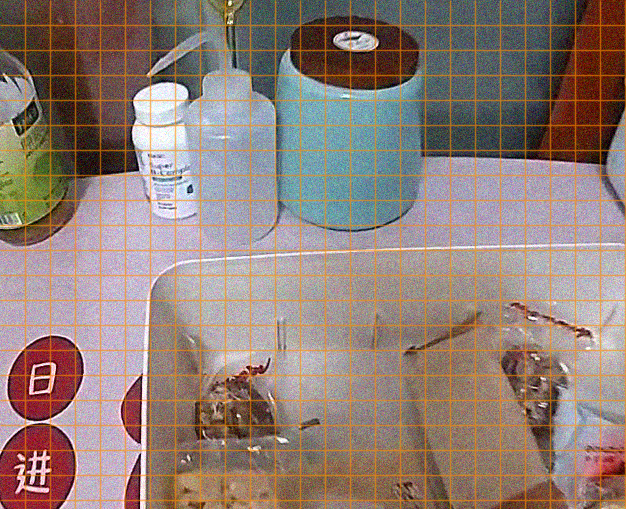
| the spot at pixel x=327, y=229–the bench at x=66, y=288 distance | 20 centimeters. |
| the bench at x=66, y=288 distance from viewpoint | 41 centimeters. |
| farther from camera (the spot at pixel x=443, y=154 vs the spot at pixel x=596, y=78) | The spot at pixel x=443, y=154. |
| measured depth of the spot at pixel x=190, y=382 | 33 centimeters. |
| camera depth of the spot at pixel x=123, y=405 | 35 centimeters. |
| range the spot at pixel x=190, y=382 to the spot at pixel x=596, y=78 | 44 centimeters. |
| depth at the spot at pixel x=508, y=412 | 31 centimeters. |
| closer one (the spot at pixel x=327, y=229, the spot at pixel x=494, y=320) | The spot at pixel x=494, y=320. |
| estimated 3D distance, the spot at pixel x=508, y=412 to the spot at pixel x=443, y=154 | 33 centimeters. |
